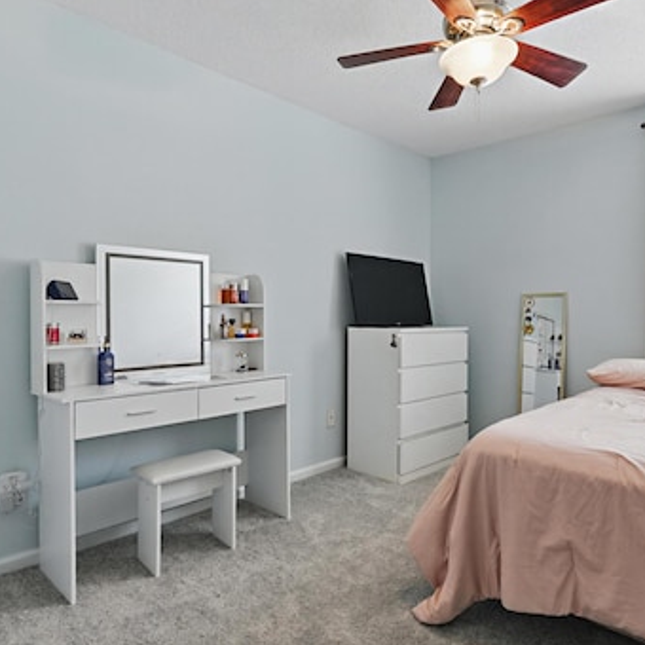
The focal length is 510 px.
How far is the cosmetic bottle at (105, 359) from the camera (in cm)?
240.4
